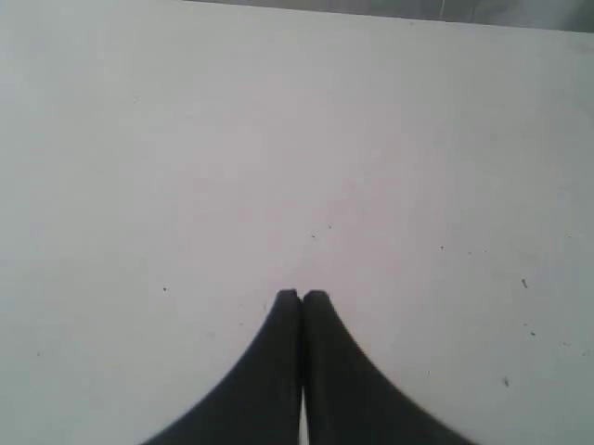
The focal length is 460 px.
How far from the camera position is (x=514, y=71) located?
1.739 ft

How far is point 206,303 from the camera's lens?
277 millimetres

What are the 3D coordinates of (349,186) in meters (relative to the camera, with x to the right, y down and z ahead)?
(0.043, -0.012, 0.367)

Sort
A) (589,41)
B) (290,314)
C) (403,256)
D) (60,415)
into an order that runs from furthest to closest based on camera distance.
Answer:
(589,41)
(403,256)
(60,415)
(290,314)

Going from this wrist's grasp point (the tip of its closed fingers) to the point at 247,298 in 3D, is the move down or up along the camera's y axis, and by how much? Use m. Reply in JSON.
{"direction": "down", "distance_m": 0.027}

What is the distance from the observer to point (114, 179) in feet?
1.198

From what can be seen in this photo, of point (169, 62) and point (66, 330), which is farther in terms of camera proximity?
point (169, 62)

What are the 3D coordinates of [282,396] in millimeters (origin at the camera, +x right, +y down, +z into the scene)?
(-2, 30, 71)

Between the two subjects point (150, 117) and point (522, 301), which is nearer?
point (522, 301)

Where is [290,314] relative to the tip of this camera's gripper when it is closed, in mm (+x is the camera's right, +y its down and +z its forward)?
(-3, -7, -19)

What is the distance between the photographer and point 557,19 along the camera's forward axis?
0.679 meters

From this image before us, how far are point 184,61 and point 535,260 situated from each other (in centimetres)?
41.6

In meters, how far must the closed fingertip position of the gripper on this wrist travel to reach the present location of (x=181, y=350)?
0.157

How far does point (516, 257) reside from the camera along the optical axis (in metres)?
0.315

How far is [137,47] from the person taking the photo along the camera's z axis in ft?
1.824

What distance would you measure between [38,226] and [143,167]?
0.296ft

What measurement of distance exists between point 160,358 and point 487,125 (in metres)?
0.360

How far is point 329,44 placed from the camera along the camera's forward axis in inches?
22.70

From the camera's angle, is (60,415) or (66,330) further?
(66,330)

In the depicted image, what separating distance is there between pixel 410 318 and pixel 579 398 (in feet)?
0.304

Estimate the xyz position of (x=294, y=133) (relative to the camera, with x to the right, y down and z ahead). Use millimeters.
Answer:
(-1, -64, 425)

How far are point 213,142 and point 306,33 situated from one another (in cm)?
27.2

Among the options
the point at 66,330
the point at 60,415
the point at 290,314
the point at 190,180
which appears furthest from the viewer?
the point at 190,180

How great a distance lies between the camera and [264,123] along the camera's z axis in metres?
0.436

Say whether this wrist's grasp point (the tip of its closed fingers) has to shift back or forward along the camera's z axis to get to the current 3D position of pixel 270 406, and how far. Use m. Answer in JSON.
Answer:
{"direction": "back", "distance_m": 0.052}

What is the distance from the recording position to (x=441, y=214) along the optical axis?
346 mm

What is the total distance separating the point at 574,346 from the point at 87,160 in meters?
0.372
